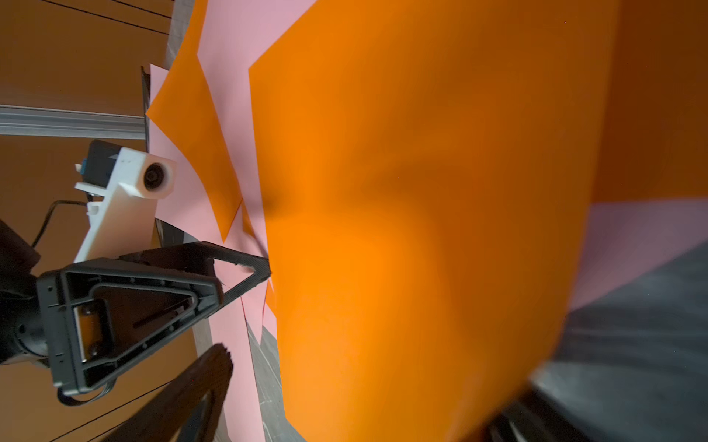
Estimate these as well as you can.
Q: To point the jaws dead-on at the pink paper seen at (x=638, y=235), how much should they move horizontally and vertically in the gripper's frame, in cm?
A: right: 7.4 cm, then up: 5.5 cm
Q: What's the z-distance of the pink paper seen at (x=638, y=235) from the camera, in cm?
A: about 6.3 cm
